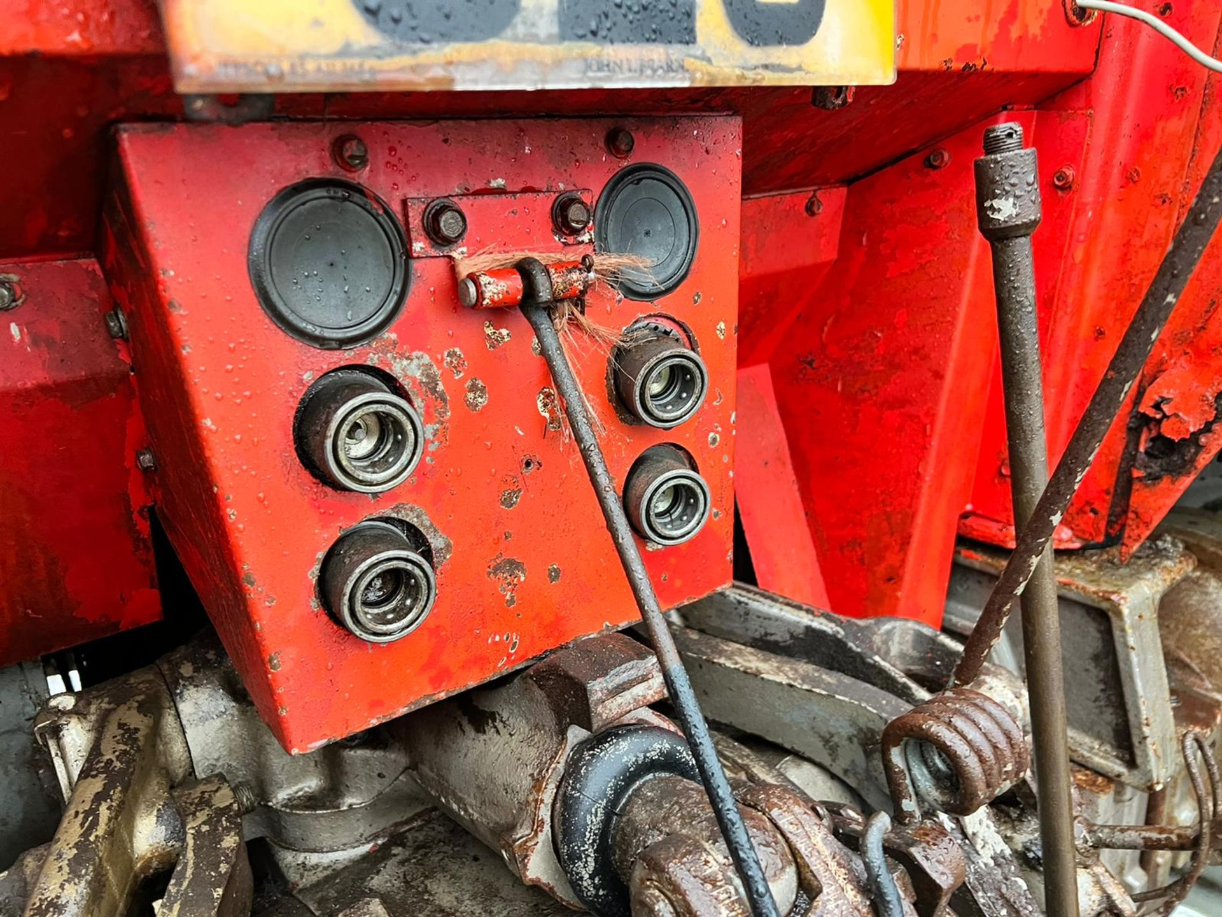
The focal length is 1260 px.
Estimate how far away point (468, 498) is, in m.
0.56
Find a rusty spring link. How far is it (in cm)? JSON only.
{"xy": [952, 753], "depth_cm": 55.9}
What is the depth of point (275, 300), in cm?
49.5
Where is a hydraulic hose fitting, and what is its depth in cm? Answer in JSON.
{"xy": [358, 432], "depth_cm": 52.6}
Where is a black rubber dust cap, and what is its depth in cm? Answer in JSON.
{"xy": [329, 263], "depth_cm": 50.7}
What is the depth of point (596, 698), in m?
0.58
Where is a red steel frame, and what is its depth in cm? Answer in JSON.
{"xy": [446, 372], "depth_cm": 54.2}
